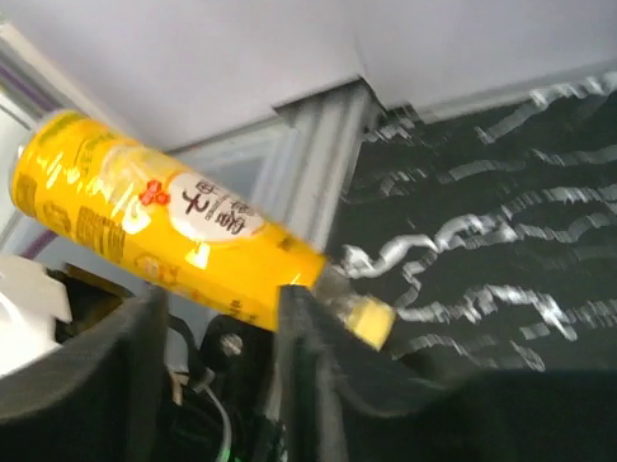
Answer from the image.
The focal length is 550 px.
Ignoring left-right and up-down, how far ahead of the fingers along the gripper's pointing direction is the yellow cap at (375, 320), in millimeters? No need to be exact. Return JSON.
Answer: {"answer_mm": 82}
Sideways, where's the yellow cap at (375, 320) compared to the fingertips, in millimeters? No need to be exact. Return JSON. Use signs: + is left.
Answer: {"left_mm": -83}
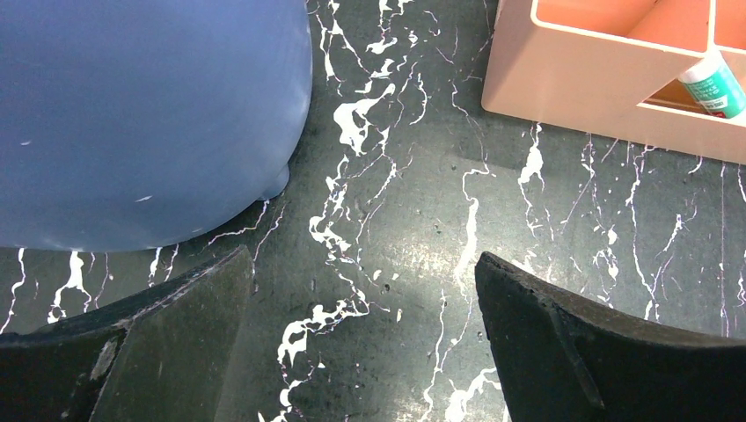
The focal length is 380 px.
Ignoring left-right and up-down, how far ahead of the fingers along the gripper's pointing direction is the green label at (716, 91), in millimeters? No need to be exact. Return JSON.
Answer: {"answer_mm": 105}
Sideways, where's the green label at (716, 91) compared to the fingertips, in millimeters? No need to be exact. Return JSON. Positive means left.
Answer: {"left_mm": -194}
